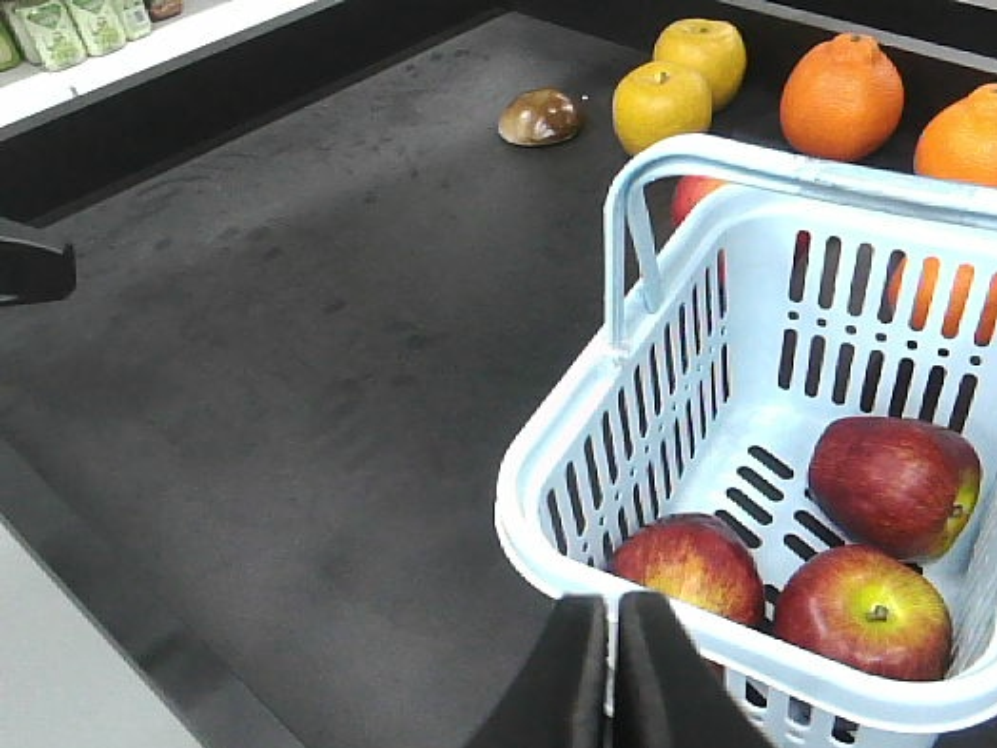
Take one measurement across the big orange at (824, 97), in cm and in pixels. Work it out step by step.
Real span ≈ 8.7 cm
Edges: (782, 97), (902, 97)
Apparent span = 902 - 782 = 120 px
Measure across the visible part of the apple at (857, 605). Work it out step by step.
Real span ≈ 6.8 cm
Edges: (790, 579), (949, 641)
Apparent span = √((949 - 790)² + (641 - 579)²) = 171 px
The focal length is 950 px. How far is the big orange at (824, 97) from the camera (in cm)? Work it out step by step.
Distance = focal length × real span / apparent span = 950 × 8.7 / 120 = 68.9 cm
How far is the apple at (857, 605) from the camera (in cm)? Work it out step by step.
Distance = focal length × real span / apparent span = 950 × 6.8 / 171 = 37.8 cm
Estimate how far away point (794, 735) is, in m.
0.35
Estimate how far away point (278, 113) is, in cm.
89.4
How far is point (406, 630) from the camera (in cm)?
48.4
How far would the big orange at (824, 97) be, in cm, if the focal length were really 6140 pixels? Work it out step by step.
Distance = focal length × real span / apparent span = 6140 × 8.7 / 120 = 445.1 cm
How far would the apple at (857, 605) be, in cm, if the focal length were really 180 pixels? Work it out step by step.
Distance = focal length × real span / apparent span = 180 × 6.8 / 171 = 7.2 cm
